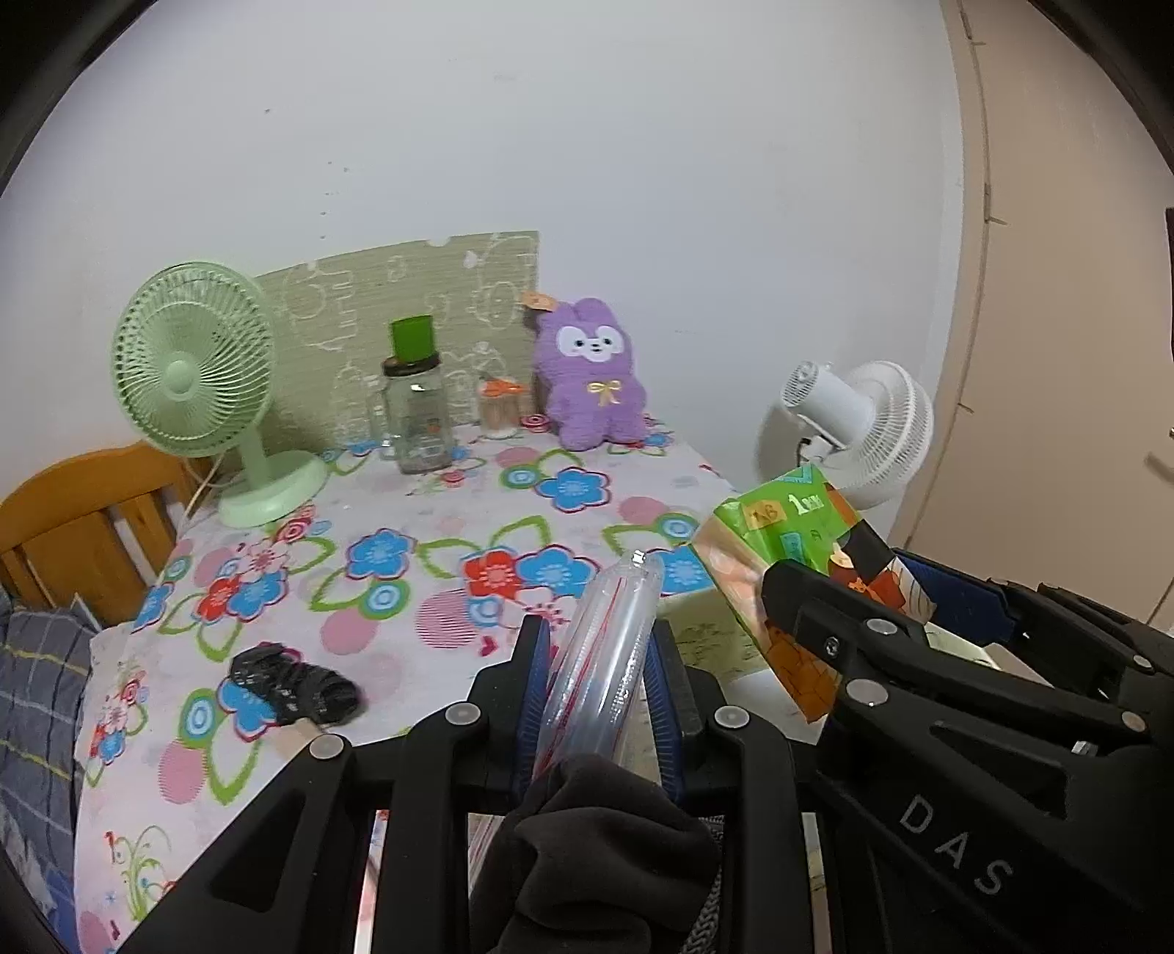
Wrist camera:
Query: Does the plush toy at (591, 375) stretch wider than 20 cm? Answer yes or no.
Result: no
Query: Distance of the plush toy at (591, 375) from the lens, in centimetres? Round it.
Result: The plush toy at (591, 375) sits about 57 cm away.
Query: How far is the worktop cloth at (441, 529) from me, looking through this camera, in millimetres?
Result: About 444 mm from the camera.
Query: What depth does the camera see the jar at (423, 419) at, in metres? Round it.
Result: That's 0.50 m.
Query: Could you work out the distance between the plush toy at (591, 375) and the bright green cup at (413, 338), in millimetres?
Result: It comes to 231 mm.
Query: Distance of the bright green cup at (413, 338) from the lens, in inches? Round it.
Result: It's roughly 18 in from the lens.
